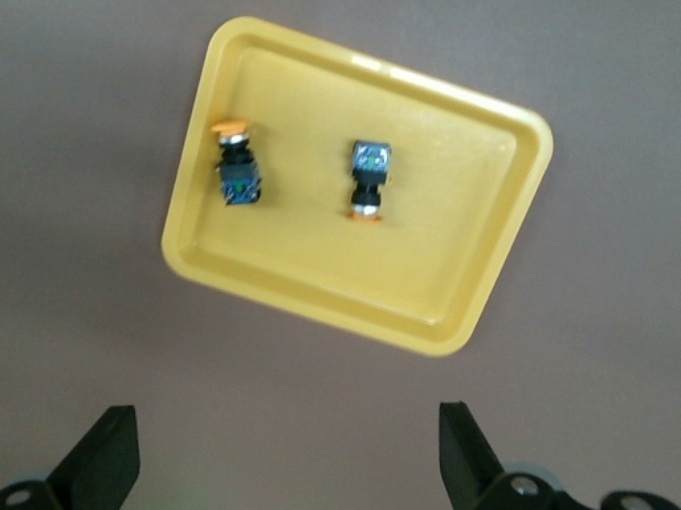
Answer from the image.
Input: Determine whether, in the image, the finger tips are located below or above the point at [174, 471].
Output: In the image, the finger tips are above the point at [174, 471].
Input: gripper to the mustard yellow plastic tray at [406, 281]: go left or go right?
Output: Pretty sure it's right.
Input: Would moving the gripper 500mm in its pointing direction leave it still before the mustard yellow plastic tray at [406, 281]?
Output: no
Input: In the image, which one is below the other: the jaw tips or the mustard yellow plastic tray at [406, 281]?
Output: The jaw tips appear below the mustard yellow plastic tray at [406, 281] in the image.
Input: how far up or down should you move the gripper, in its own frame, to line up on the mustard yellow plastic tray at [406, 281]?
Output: It's 45mm down.
